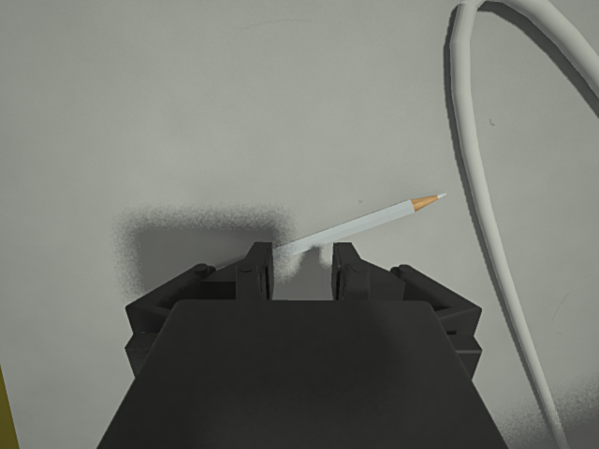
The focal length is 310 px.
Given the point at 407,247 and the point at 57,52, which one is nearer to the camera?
the point at 57,52

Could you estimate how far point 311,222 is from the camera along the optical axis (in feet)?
0.51

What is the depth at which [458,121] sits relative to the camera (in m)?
0.13

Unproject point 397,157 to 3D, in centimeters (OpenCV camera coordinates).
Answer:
(4.4, -3.0, 14.1)

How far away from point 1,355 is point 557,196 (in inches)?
12.98

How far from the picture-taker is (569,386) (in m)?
0.22

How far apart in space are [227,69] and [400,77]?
0.07 meters

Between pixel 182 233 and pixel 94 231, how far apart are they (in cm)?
4.4

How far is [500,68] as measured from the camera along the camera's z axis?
124mm

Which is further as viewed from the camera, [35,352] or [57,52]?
[35,352]

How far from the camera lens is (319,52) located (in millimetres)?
121

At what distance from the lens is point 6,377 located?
0.21 m

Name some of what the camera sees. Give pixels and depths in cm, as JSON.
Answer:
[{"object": "pencil", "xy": [353, 226], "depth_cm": 14.9}]

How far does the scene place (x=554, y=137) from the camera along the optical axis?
137 mm

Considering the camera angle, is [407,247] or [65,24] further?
[407,247]

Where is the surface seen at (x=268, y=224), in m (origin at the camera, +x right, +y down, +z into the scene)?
(-0.016, 0.000, 0.156)

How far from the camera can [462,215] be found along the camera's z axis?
0.15 m

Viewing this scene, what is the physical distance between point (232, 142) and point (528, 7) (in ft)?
0.39
